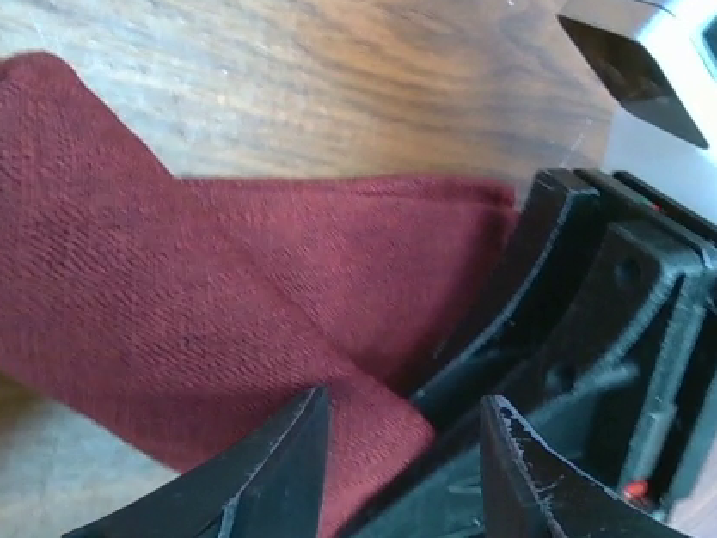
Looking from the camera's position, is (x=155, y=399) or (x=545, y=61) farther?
(x=545, y=61)

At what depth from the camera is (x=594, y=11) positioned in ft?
0.524

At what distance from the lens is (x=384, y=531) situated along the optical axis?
0.186 m

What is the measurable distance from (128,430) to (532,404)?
0.097 m

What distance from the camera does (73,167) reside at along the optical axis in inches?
5.15

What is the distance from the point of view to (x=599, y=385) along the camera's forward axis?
0.168m

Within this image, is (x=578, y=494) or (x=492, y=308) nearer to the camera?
(x=578, y=494)

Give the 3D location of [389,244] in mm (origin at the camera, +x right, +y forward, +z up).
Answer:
(10, 206, 7)

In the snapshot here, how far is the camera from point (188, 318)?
14.6 cm

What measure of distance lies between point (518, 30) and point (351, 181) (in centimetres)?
8.6

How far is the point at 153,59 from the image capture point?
15.4 cm

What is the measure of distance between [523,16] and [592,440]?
14.3 centimetres

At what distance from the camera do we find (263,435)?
0.115m

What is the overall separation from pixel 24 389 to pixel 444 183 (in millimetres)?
130

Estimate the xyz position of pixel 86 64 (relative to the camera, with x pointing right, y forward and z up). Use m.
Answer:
(-0.055, 0.147, 0.042)

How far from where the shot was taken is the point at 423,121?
20.8cm

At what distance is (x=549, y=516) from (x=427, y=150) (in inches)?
5.87

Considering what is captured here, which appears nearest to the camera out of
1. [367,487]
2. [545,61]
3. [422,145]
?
[367,487]

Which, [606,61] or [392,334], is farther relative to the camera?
[392,334]

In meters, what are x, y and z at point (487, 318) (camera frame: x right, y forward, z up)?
(0.039, 0.197, -0.015)

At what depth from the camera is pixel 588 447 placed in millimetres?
185

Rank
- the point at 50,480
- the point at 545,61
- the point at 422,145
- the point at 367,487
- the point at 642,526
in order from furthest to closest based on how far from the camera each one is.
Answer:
the point at 545,61 → the point at 422,145 → the point at 367,487 → the point at 50,480 → the point at 642,526

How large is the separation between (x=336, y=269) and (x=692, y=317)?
0.097 meters
